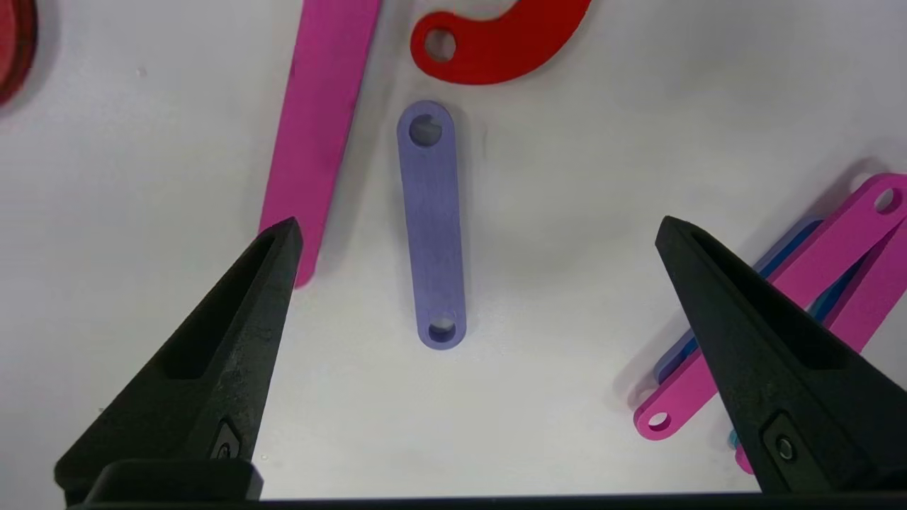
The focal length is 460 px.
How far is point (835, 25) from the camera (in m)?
0.146
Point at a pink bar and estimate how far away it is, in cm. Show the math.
Pixel: (338, 22)
Opposite edges: (279, 128), (345, 145)
Size in the image = √((345 - 279)² + (145 - 128)²) = 68 px
Real size ≈ 2.0 cm
Depth = focal length × real size / size in the image = 460 × 2.0 / 68 = 13.5 cm
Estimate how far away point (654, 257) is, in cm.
16.9
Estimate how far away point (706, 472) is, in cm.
21.0
